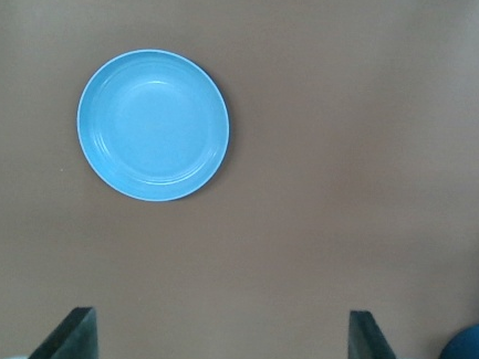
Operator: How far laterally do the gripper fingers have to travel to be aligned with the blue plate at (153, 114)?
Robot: Relative to the jaws, the side-to-side position of the blue plate is 12.2 cm to the left.
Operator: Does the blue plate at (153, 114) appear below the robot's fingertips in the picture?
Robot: No.
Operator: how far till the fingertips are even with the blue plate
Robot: In the gripper's forward direction, the gap from the tips to the blue plate measures 42.5 cm.
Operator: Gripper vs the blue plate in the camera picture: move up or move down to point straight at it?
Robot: Aiming the end effector at the blue plate requires, in the camera image, a move up.
